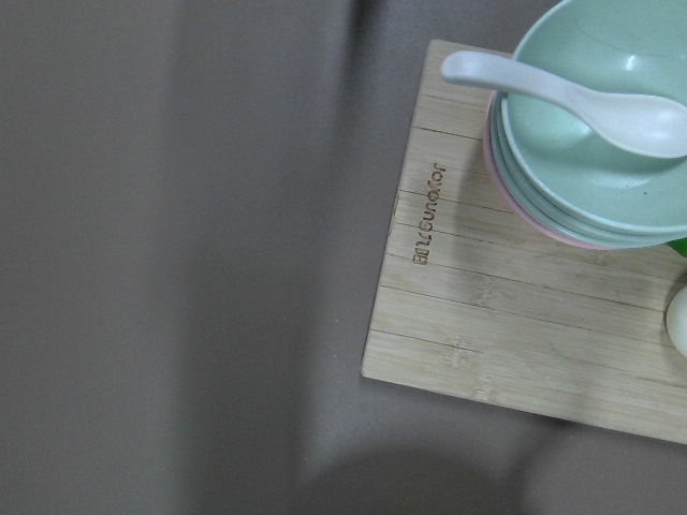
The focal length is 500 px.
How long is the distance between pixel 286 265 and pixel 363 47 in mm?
166

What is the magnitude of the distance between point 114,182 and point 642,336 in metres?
0.386

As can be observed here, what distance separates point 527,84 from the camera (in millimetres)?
236

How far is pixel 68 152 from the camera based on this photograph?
1.183 feet

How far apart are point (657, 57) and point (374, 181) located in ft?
0.597

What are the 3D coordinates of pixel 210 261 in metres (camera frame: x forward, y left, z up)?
(0.356, 0.096, -0.004)

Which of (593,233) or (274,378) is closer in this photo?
(593,233)

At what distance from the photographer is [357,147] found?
0.355 m

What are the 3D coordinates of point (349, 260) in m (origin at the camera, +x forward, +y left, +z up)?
(0.353, -0.003, -0.003)

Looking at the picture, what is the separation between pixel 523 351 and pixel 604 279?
0.074 metres

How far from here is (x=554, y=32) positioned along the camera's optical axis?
10.42 inches

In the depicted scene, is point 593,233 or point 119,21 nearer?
point 593,233

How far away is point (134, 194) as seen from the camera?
35.9 centimetres

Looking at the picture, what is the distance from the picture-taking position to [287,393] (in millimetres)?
353

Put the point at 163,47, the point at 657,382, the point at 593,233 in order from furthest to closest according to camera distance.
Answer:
the point at 163,47 → the point at 657,382 → the point at 593,233

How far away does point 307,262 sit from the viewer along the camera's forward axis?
35.4 cm

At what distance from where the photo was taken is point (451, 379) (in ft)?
1.119

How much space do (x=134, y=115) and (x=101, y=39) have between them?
62 millimetres

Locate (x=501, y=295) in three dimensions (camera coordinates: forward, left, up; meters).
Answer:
(0.340, -0.108, -0.027)

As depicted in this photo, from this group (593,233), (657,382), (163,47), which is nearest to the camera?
(593,233)

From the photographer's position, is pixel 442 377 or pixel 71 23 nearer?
pixel 442 377

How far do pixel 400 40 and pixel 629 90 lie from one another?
0.507ft

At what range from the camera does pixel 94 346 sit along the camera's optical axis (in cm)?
35.7
